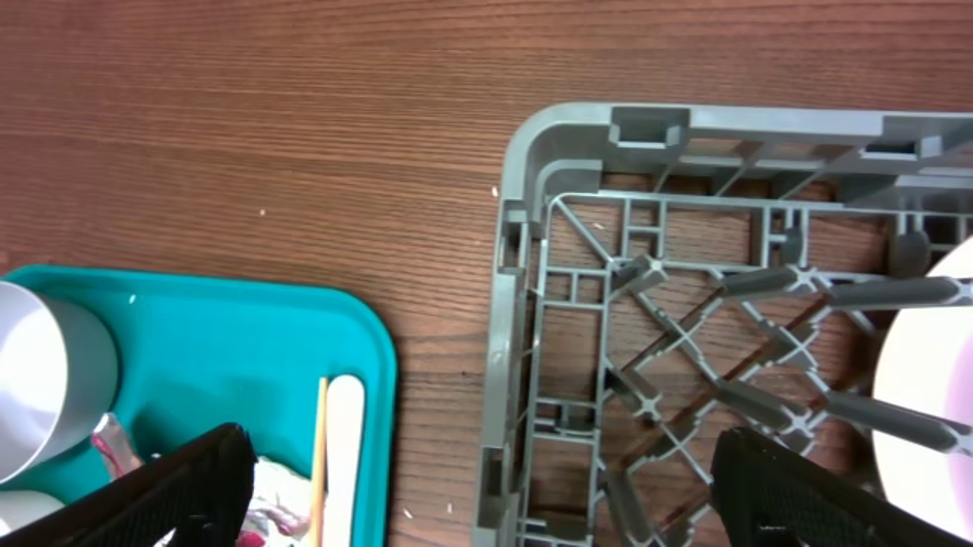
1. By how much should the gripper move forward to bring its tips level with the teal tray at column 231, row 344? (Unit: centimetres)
19.2
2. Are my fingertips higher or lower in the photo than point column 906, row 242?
lower
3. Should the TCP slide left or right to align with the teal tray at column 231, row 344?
left
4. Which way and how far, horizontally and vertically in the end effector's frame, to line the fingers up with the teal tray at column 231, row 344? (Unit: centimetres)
left by 16.1 and down by 10.1
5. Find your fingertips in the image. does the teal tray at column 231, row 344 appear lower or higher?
higher
